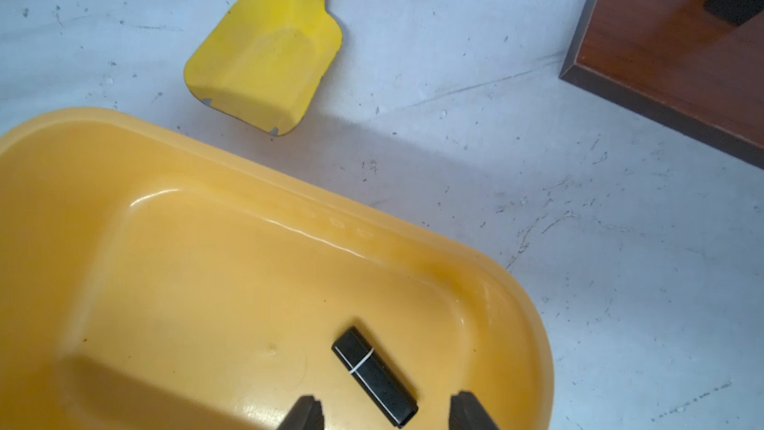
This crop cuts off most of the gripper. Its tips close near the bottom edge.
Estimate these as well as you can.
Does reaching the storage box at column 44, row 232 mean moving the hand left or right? Going by the photo, left.
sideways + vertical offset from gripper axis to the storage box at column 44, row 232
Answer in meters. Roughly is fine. To line the gripper up with the storage box at column 44, row 232 in its own frame, it should move 0.17 meters to the left and 0.02 meters up.
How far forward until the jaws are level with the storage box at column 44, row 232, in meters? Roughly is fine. Around 0.07 meters to go.
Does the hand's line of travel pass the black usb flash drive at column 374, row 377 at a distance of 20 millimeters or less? no
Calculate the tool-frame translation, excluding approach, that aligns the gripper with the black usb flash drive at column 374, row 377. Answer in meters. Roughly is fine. Shift 0.01 meters to the left and 0.05 meters down.
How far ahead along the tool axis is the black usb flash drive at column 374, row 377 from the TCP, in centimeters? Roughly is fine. About 6 centimeters along the axis.
